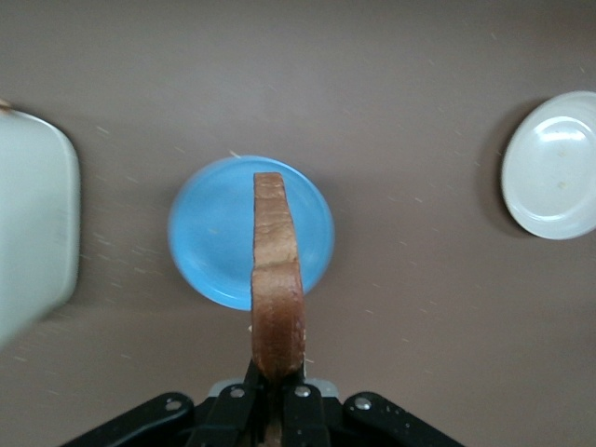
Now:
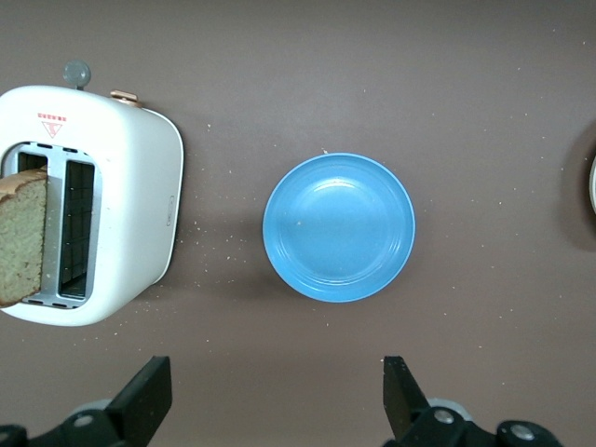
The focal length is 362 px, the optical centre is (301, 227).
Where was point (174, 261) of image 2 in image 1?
[81, 277]
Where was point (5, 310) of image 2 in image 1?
out of view
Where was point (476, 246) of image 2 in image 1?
[396, 243]
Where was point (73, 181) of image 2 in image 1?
out of view
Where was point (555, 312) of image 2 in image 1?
[473, 301]
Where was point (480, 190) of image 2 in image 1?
[398, 188]
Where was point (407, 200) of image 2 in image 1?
[322, 204]
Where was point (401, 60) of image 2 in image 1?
[311, 54]
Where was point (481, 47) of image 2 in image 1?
[394, 39]
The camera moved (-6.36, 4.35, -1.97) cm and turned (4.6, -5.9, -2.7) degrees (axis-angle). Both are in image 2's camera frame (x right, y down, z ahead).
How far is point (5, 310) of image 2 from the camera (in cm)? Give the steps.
Same point in image 1: out of view, so can't triangulate
Depth ≈ 33.1 cm
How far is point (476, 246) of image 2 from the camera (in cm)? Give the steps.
Same point in image 1: (396, 243)
Lens distortion: small
Corrected for the turn = (396, 243) rotated by (-4.6, 5.9, 2.7) degrees = (436, 279)
Shift in x = 436 − 476 = -40 px
Pixels from centre = 436 − 301 = 135 px
Depth = (focal length × move right − pixels from centre × move ahead) ÷ shift = (362 × (-6.36) − 135 × (-1.97)) ÷ (-40) = (-2302.32 − (-265.95)) ÷ (-40) = -2036.37 ÷ (-40) = 50.9 cm
